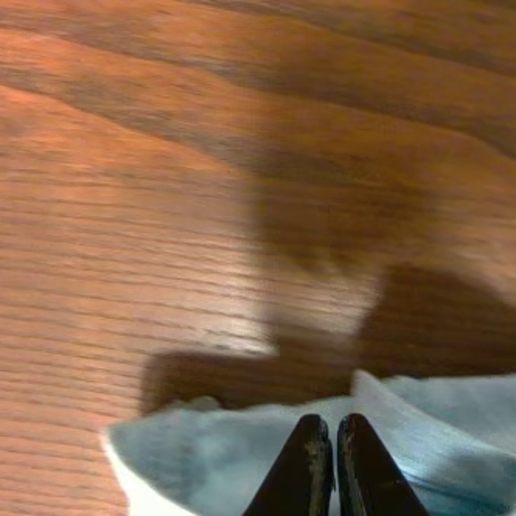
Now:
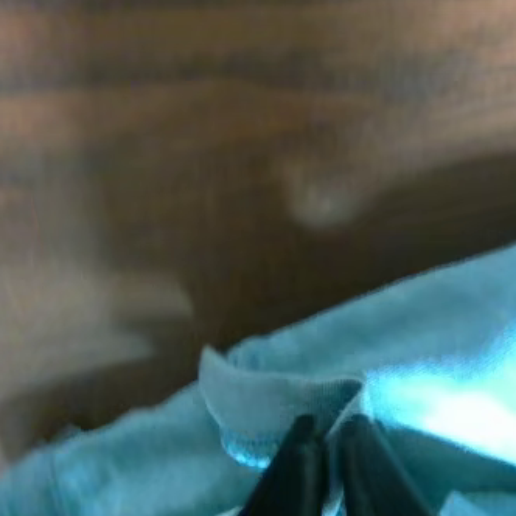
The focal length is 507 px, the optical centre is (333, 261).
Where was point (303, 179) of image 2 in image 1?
[503, 244]
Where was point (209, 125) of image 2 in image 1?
[437, 170]
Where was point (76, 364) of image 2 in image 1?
[237, 342]
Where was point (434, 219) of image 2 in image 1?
out of view
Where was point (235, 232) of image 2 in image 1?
[423, 271]
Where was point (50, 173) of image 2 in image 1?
[282, 169]
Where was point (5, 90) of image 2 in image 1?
[273, 88]
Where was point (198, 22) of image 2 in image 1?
[462, 79]
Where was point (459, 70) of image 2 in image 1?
out of view
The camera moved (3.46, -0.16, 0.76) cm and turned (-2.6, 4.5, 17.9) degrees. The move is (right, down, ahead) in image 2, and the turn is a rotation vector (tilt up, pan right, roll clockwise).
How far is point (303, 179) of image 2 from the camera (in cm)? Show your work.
Match in image 1: (503, 244)
Lens distortion: small
Corrected for the turn = (503, 244) rotated by (2.6, -4.5, -17.9) degrees = (444, 177)
Parallax in x = 444 - 303 = 141 px
Pixels from centre = 444 - 333 = 111 px
Depth = (focal length × move right - pixels from centre × move ahead) / parallax = (507 × 3.46 - 111 × 0.76) / 141 = (1754.22 - 84.36) / 141 = 1669.86 / 141 = 11.8 cm
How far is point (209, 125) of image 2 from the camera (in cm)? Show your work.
Match in image 1: (437, 170)
Lens distortion: small
Corrected for the turn = (437, 170) rotated by (2.6, -4.5, -17.9) degrees = (361, 126)
Parallax in x = 361 - 209 = 152 px
Pixels from centre = 361 - 333 = 28 px
Depth = (focal length × move right - pixels from centre × move ahead) / parallax = (507 × 3.46 - 28 × 0.76) / 152 = (1754.22 - 21.28) / 152 = 1732.94 / 152 = 11.4 cm
